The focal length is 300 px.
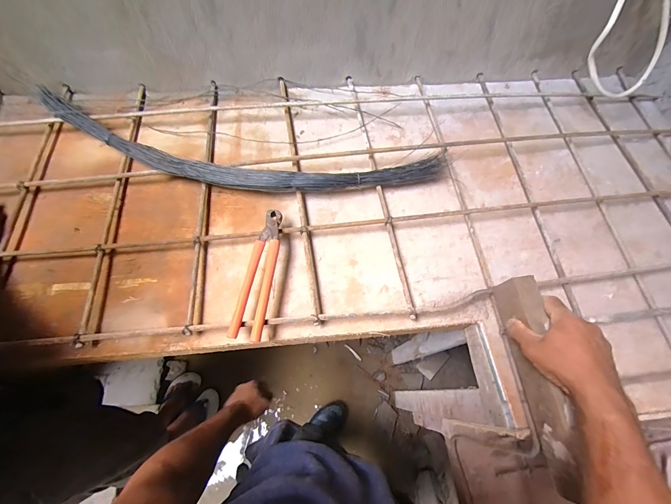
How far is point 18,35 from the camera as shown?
0.586 metres

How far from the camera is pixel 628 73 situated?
0.767 meters

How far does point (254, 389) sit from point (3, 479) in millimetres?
391

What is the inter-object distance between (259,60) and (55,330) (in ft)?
2.163

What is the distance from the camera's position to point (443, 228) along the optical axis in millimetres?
592

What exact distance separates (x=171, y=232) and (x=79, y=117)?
309 mm

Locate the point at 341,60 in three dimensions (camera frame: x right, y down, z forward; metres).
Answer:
(0.013, -0.436, 0.689)

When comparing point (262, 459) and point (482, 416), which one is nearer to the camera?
point (262, 459)

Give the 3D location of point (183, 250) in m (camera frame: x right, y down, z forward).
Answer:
(-0.279, -0.003, 0.552)

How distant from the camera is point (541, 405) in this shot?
0.407 metres

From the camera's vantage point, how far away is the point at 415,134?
2.271 ft

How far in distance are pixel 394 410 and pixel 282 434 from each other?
897mm

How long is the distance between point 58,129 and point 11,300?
0.382 m

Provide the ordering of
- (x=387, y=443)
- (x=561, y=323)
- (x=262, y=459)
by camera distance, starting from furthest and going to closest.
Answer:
(x=387, y=443) > (x=262, y=459) > (x=561, y=323)

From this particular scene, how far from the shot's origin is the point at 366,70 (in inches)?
28.18

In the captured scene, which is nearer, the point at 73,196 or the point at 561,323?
the point at 561,323

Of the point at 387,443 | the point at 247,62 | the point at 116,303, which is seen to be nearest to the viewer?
the point at 116,303

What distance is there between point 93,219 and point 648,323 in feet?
3.377

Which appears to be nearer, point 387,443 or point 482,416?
point 482,416

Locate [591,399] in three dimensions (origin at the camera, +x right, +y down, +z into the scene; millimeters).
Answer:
(273, 157, 321)

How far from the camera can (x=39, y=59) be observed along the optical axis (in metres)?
0.631

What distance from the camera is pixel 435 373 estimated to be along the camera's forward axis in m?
1.298

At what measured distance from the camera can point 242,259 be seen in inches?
21.87
